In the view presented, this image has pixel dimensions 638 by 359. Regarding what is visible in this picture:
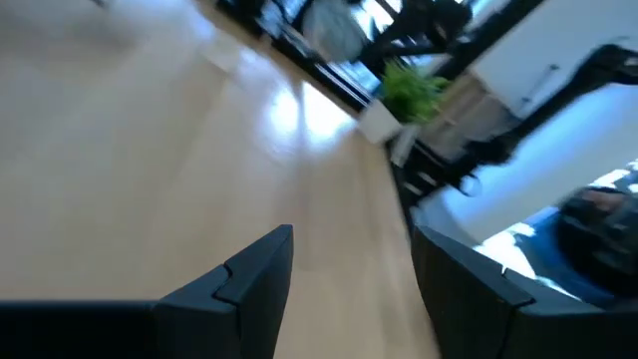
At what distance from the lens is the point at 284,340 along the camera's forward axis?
249mm

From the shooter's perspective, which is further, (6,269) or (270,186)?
(270,186)

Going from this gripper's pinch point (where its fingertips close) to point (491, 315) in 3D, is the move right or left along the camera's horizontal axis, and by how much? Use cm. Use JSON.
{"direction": "right", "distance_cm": 2.3}

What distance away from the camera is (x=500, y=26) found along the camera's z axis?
0.598 metres

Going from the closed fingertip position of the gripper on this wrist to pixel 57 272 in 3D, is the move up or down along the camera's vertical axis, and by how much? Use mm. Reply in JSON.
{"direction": "down", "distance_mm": 31}

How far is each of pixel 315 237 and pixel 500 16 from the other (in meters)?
0.556

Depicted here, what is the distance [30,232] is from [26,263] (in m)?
0.019

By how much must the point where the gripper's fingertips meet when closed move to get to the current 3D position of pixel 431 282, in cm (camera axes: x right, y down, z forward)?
(2.0, 0.9, -2.0)

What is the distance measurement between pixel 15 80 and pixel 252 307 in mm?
282

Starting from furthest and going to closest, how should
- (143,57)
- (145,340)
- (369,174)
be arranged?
(369,174) > (143,57) > (145,340)

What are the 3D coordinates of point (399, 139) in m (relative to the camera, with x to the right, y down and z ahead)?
(0.158, -0.090, 0.663)

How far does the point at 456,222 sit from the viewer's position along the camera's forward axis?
319.2cm

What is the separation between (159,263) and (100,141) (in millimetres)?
109

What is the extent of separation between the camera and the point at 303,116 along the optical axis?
0.506 m

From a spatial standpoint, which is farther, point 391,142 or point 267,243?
point 391,142

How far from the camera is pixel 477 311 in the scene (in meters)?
0.068

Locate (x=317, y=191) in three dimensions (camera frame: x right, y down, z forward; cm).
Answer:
(-0.6, 1.1, 40.6)

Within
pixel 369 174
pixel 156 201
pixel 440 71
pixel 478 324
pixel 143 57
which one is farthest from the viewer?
pixel 440 71

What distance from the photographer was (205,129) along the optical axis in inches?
13.20

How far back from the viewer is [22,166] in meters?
0.199

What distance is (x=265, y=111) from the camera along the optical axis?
43.8 cm

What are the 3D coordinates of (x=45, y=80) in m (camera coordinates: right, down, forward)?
(-0.213, -0.079, 0.245)

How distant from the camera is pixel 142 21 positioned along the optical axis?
0.373 meters

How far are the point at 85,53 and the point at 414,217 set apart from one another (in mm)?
485

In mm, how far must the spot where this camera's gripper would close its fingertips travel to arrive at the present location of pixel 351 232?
294

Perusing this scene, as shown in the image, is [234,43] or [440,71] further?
[440,71]

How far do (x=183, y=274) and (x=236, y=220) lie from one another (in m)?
0.073
